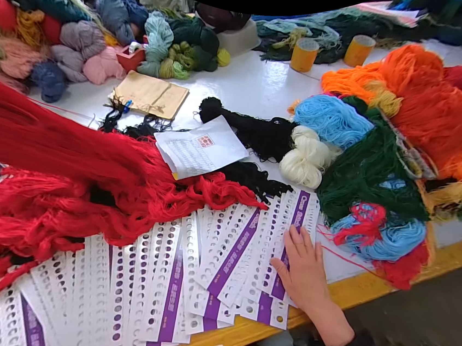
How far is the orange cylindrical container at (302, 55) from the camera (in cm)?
74.6
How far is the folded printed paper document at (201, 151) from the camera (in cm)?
50.4
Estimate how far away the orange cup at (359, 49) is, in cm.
77.9
